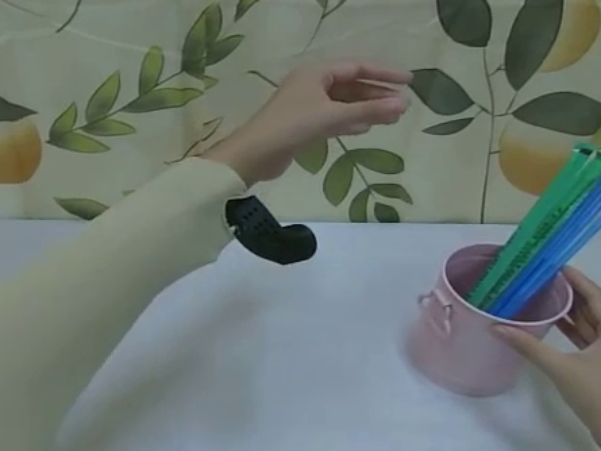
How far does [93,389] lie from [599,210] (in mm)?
424

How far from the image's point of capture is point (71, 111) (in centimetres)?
58.9

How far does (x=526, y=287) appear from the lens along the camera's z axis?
1.831 ft

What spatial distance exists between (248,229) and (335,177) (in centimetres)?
30.3

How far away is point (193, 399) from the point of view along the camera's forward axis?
0.53m

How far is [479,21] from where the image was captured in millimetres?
580

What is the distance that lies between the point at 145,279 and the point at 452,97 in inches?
15.73

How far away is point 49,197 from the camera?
26.12 inches

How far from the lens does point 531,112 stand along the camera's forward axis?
66.4 centimetres

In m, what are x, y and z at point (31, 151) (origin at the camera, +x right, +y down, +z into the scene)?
(-0.268, -0.083, 0.613)

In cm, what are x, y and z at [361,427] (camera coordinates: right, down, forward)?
(4.6, 18.0, 53.9)

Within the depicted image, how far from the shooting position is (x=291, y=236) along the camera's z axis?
0.41 meters

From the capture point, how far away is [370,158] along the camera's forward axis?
0.68 m

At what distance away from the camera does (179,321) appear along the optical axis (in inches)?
23.09

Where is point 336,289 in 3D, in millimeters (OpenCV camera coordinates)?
(34, 70, 664)
